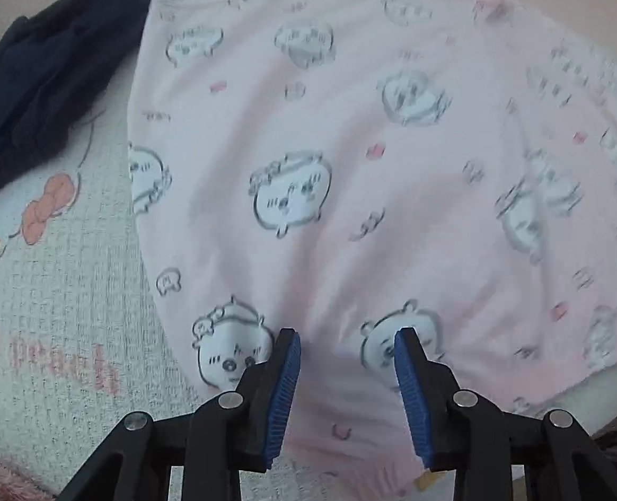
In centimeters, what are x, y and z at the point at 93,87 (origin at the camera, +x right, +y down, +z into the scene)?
(-14.3, -10.3, 15.7)

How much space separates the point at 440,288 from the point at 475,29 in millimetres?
201

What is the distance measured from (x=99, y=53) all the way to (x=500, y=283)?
27.9cm

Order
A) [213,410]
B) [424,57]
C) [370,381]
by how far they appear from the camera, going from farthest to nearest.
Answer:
[424,57]
[370,381]
[213,410]

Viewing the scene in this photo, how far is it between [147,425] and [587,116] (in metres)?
0.306

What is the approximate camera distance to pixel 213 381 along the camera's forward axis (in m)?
0.111

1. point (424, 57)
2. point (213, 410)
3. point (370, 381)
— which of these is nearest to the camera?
point (213, 410)

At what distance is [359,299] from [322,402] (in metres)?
0.043

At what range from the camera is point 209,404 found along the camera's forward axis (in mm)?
75

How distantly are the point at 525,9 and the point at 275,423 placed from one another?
0.386 meters

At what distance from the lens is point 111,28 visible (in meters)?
0.167

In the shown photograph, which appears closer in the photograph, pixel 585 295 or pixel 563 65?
pixel 585 295

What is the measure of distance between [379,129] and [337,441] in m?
0.140

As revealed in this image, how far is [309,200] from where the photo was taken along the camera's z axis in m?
0.134

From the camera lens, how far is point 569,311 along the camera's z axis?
120 millimetres

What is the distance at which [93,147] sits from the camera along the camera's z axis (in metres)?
0.157

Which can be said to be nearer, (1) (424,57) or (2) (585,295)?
(2) (585,295)

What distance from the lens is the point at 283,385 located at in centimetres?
8.8

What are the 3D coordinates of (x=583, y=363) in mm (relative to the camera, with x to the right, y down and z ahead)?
(140, 59, 116)

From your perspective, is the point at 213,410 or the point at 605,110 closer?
the point at 213,410

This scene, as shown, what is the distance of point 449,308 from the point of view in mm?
122

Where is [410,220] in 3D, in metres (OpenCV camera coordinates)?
(0.042, -0.013, 0.131)

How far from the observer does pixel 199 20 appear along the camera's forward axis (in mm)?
172
